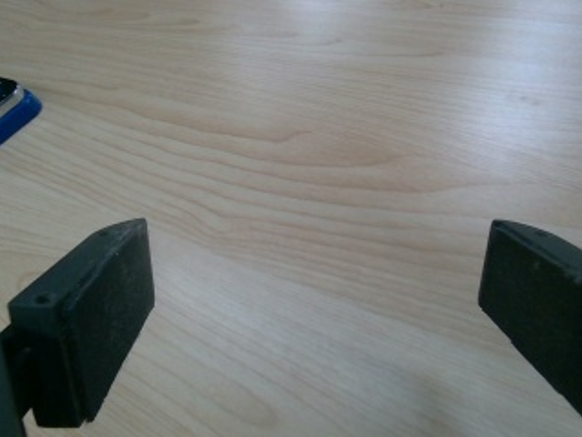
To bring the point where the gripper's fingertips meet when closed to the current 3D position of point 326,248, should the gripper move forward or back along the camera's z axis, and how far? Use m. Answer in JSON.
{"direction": "forward", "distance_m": 0.052}

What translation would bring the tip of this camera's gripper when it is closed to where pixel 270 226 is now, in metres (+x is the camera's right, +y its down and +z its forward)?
(-0.016, -0.003, 0.061)

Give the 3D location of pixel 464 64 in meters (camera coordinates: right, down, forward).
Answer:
(0.104, -0.092, 0.236)

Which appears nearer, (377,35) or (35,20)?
(377,35)

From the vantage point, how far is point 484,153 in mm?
189

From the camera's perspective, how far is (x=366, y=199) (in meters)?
0.179

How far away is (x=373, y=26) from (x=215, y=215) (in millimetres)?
188

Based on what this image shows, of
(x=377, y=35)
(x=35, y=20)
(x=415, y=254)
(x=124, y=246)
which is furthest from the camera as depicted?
(x=35, y=20)

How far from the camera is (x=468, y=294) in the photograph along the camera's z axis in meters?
0.146

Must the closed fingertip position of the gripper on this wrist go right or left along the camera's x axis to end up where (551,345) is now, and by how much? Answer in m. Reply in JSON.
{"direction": "right", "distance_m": 0.043}

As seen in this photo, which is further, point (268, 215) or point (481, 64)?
point (481, 64)

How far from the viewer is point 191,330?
147 millimetres

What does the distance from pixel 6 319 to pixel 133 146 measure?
10.4 centimetres

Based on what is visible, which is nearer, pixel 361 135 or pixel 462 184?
pixel 462 184

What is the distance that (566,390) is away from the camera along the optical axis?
73mm

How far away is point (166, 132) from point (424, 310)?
0.165 metres

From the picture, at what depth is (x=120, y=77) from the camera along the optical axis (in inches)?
10.45

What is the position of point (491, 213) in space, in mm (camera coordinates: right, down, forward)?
(85, -2, 168)

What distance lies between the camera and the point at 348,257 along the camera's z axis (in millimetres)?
161

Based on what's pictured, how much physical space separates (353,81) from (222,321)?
0.163 metres

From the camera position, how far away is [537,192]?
0.172m

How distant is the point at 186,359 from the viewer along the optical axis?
5.52 inches

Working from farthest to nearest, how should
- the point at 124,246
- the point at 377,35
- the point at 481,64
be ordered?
the point at 377,35 > the point at 481,64 > the point at 124,246

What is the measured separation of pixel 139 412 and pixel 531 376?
12.9 centimetres

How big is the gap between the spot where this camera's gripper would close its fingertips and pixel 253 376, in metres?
0.056

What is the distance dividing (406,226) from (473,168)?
48 millimetres

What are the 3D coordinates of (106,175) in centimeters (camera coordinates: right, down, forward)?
(-9.6, -2.2, 20.4)
